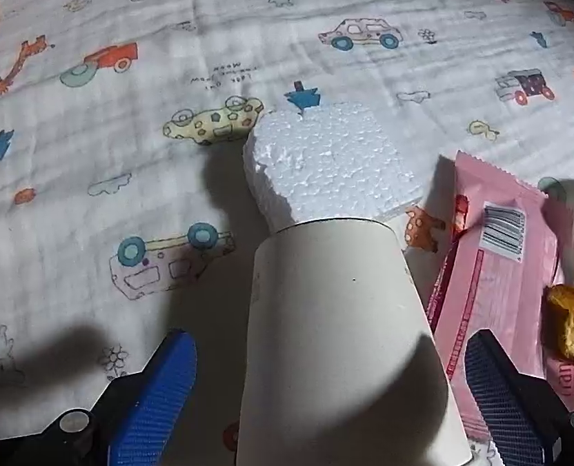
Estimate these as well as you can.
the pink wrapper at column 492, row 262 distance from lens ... 0.166 m
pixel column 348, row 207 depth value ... 0.162 m
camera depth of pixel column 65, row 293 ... 0.162 m
